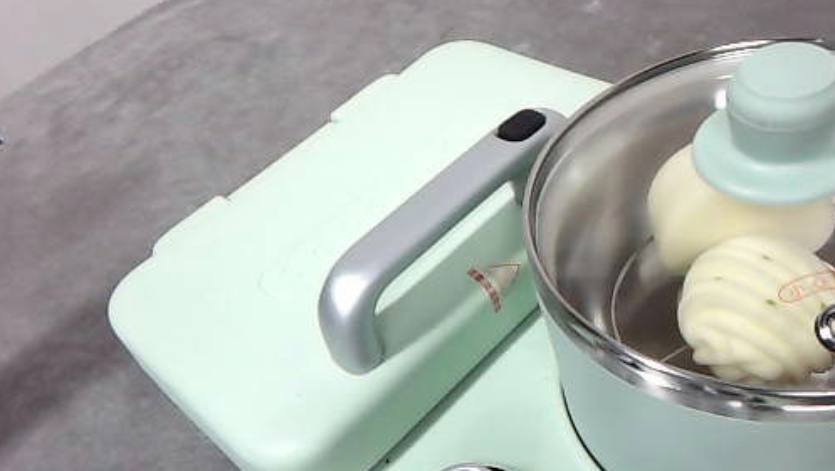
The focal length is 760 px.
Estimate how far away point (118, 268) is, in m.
0.517
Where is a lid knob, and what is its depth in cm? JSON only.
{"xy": [787, 142], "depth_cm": 20.9}
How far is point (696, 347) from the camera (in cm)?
25.9
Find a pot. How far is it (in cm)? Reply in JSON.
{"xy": [820, 460], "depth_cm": 21.1}
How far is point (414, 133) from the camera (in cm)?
39.0
